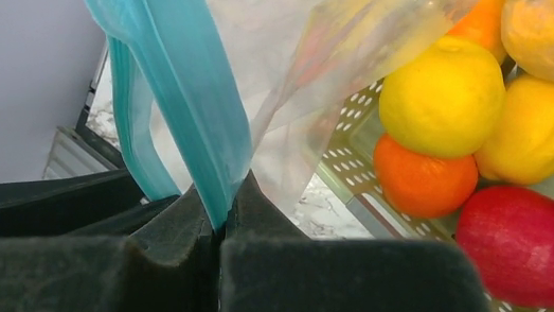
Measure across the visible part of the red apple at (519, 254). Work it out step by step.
True size ≈ 7.4 cm
Opposite edges: (519, 187), (519, 305)
Size in pixels = 305 - 187 = 118 px
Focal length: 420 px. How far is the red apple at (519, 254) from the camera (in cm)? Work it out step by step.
Depth = focal length × true size / size in pixels = 420 × 7.4 / 118 = 26.3 cm
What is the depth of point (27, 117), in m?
0.619
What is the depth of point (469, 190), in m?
0.292
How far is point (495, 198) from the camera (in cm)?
27.4
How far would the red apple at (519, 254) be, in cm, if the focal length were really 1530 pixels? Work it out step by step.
Depth = focal length × true size / size in pixels = 1530 × 7.4 / 118 = 95.9 cm
